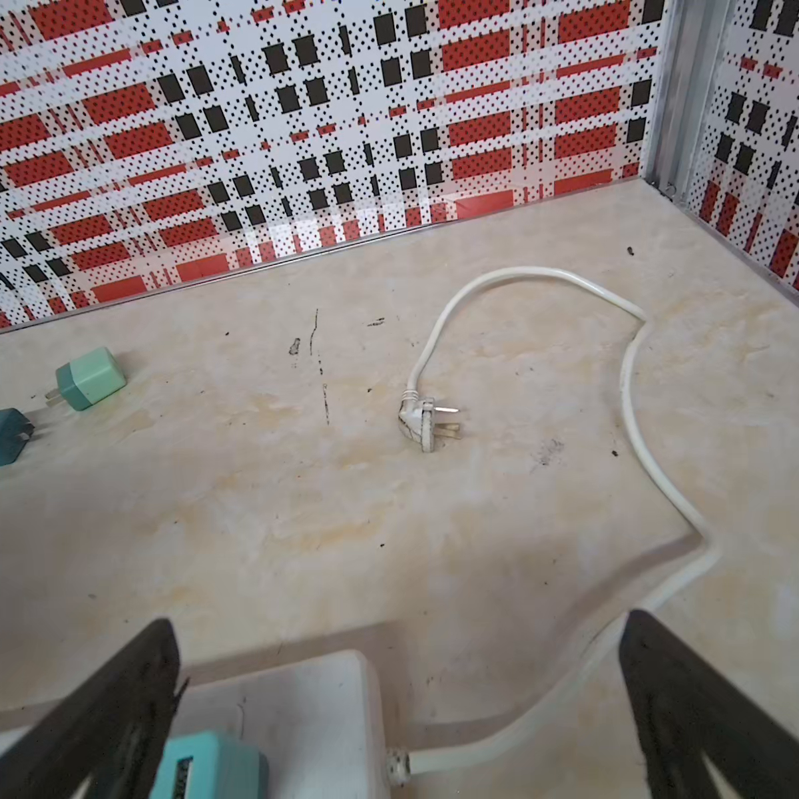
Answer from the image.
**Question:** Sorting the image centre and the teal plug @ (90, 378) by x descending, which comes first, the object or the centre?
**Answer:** the centre

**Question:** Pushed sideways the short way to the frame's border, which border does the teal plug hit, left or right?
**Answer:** left

